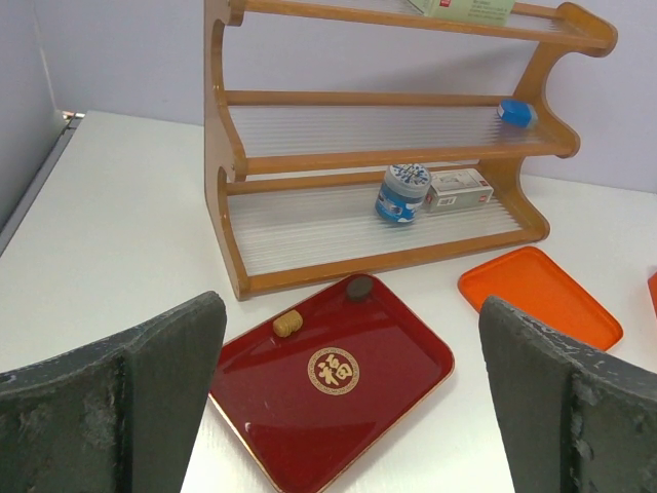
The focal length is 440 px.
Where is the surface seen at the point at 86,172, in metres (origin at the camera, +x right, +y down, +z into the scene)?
(-0.321, -0.099, 0.619)

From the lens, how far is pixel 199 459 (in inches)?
15.53

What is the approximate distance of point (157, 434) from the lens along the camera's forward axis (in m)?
0.105

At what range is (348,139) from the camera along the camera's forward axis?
0.521m

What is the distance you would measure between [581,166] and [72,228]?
2.838 ft

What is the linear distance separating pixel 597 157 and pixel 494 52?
339mm

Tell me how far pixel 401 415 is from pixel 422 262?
0.230 meters

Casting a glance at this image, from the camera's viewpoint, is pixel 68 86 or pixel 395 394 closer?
pixel 395 394

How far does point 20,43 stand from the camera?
59.0cm

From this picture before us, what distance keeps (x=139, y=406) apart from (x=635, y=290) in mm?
773

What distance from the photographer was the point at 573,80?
70.8cm

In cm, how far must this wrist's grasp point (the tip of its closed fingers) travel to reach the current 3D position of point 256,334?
35.1

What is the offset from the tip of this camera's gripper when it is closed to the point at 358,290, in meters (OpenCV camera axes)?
(0.031, 0.035, 0.391)

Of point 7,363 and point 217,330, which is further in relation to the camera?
point 7,363

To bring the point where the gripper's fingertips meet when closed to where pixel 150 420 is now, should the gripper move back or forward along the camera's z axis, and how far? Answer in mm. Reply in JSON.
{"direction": "back", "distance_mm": 47}

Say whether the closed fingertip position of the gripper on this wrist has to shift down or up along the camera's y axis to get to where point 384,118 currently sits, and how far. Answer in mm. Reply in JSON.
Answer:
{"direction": "up", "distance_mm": 184}

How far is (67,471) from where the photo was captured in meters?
0.076

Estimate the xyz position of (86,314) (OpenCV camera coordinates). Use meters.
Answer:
(-0.246, 0.070, 0.473)

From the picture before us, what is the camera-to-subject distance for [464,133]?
0.585 m

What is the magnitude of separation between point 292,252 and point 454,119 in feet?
0.953

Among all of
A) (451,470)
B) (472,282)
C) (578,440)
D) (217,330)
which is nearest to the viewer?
(578,440)

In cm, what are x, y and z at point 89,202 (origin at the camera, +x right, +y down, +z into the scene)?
(-29.7, -5.5, 58.1)

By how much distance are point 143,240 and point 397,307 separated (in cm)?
31.9

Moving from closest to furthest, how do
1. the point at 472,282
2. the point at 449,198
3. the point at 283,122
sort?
the point at 283,122, the point at 472,282, the point at 449,198

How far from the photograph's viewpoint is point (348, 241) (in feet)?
2.011

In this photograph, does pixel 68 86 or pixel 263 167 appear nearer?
pixel 263 167

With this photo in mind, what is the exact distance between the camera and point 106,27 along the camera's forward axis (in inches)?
24.77
